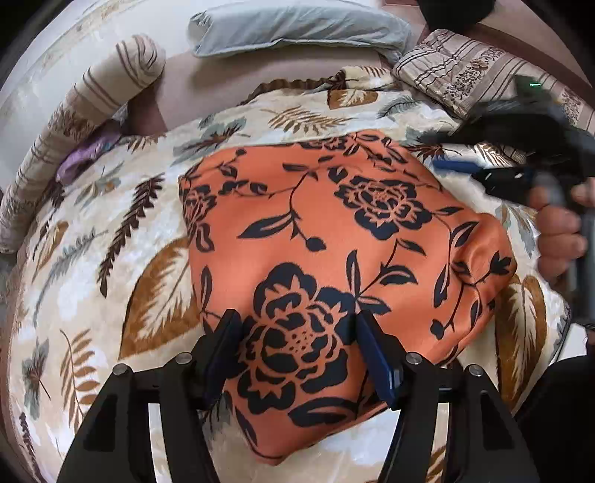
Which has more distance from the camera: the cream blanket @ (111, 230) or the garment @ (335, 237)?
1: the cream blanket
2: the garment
1
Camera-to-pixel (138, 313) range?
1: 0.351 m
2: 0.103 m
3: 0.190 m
3
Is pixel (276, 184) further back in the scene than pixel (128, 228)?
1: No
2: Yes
1
